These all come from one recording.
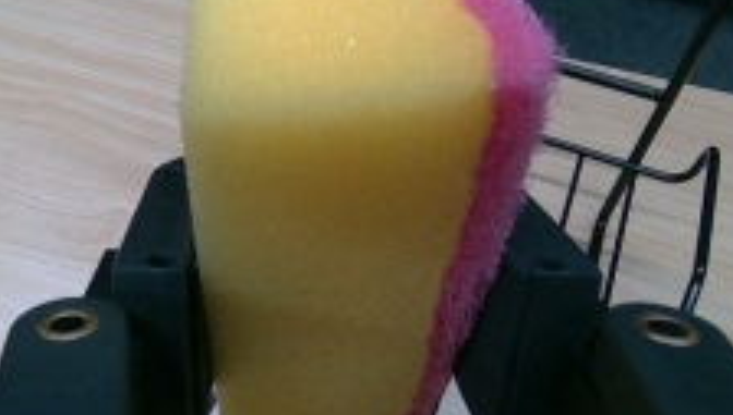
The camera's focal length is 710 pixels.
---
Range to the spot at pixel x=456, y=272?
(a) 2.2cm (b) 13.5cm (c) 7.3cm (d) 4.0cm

(c) 7.3cm

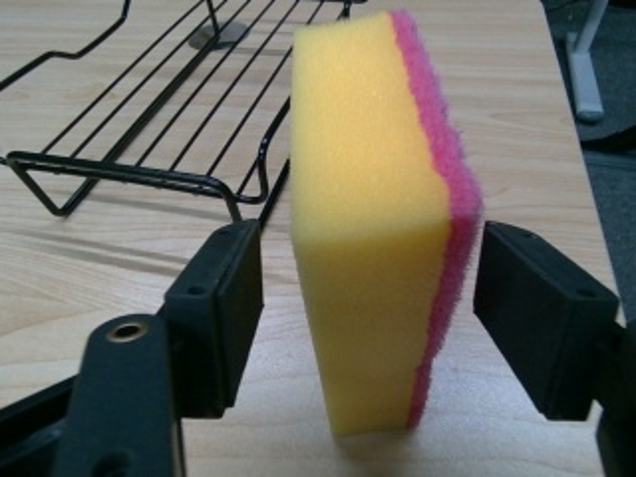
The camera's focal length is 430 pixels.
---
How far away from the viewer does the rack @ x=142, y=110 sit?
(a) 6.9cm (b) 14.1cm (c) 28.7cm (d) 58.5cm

(c) 28.7cm

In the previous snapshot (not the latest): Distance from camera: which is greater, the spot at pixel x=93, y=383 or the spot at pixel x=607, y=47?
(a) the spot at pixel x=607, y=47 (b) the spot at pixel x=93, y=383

(a) the spot at pixel x=607, y=47

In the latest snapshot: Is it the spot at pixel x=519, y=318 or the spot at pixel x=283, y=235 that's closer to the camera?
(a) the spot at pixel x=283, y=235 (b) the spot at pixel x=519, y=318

(b) the spot at pixel x=519, y=318

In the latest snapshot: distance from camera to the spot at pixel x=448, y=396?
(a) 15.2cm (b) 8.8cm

(a) 15.2cm

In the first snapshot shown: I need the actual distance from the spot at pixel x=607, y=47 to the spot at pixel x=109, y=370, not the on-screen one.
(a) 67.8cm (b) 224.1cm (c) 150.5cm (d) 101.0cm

(c) 150.5cm

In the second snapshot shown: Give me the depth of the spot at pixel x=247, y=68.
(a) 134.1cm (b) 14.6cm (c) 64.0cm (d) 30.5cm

(d) 30.5cm

